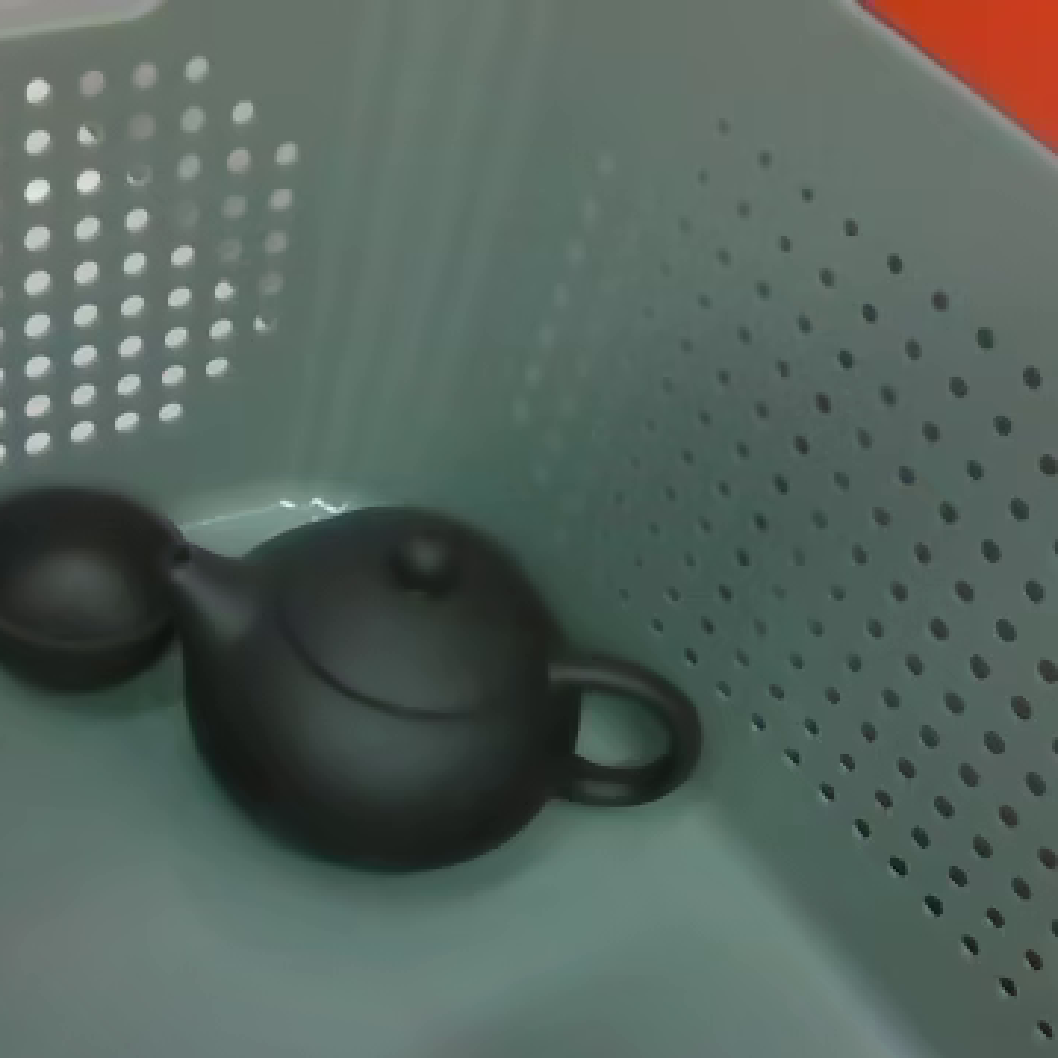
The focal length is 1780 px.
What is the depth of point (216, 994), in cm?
34.7
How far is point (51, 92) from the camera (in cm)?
31.6
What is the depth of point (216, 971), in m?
0.350
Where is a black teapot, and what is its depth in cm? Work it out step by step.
Pixel: (387, 685)
Endpoints: (402, 511), (471, 855)
Apparent size = √((471 - 402)² + (855 - 511)²) = 351 px
True size ≈ 7.3 cm
Distance from the camera = focal length · true size / apparent size = 1780 · 7.3 / 351 = 37.0 cm
